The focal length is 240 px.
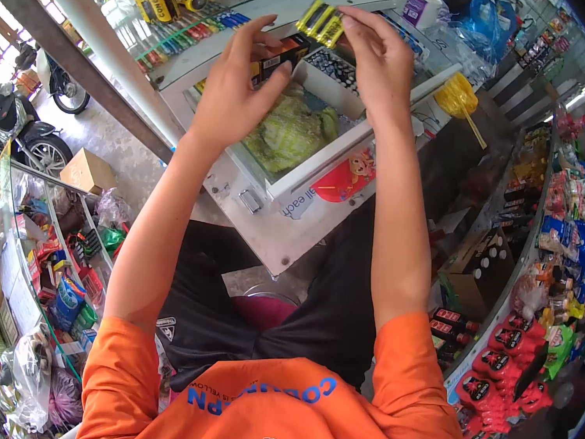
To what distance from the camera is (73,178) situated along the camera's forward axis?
1.006m

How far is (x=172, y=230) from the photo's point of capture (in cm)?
23.2

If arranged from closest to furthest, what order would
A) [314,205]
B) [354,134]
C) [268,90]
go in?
[268,90] → [354,134] → [314,205]

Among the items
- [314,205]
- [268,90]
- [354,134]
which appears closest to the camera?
[268,90]

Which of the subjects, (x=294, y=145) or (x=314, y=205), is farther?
(x=314, y=205)

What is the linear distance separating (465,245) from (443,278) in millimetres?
164

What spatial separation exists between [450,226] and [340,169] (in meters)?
0.973

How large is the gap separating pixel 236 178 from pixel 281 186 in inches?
7.23

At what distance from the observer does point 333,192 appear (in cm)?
41.0

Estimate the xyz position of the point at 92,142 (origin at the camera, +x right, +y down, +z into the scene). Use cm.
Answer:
(-154.6, -62.2, 132.5)

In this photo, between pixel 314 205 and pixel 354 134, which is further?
pixel 314 205

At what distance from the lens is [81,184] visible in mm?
997

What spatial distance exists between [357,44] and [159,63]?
23.7 cm

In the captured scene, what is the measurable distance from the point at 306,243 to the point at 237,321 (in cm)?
24.2

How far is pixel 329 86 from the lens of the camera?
31.8 cm

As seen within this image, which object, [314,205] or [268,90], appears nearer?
[268,90]

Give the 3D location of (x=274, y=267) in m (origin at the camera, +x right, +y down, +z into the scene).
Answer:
(-0.029, 0.077, 0.380)

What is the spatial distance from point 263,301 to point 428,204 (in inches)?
46.52

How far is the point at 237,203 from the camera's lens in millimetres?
394

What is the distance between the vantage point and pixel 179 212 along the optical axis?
0.779 feet

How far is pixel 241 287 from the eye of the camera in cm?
126.1

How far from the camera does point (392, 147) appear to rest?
0.228m

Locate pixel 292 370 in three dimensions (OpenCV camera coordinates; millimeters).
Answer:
(4, 214, 294)
